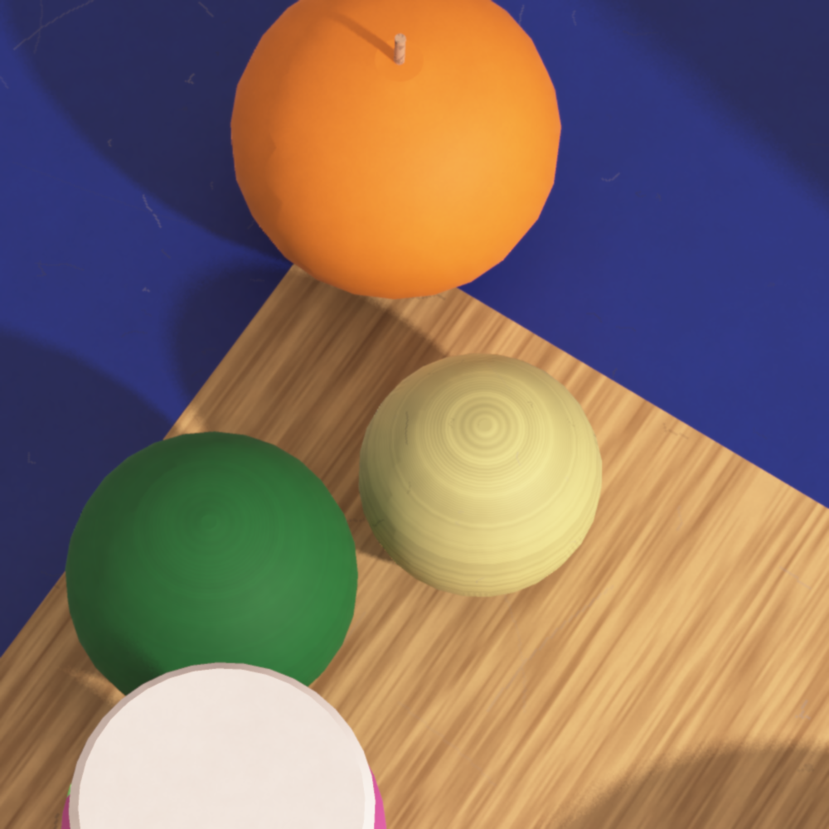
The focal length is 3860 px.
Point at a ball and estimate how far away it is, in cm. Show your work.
Pixel: (480, 474)
Edges: (480, 353), (480, 596)
Apparent span = 596 − 353 = 243 px
Actual span ≈ 5.6 cm
Depth = focal length × actual span ÷ apparent span = 3860 × 5.6 ÷ 243 = 89.0 cm
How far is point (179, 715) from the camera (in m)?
0.772
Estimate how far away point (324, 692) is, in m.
0.906
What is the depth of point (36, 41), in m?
0.975
